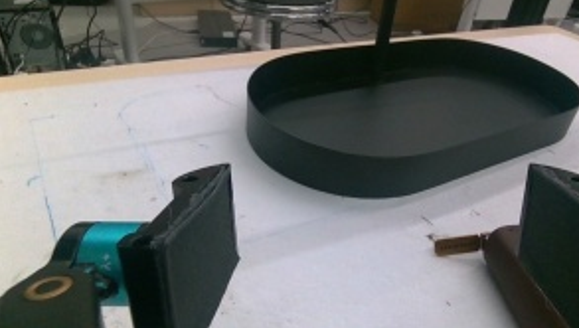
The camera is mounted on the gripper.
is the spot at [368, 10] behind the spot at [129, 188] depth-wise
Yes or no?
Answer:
yes
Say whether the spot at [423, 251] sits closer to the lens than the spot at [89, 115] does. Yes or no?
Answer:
yes
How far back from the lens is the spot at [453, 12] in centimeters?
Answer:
243.2 cm
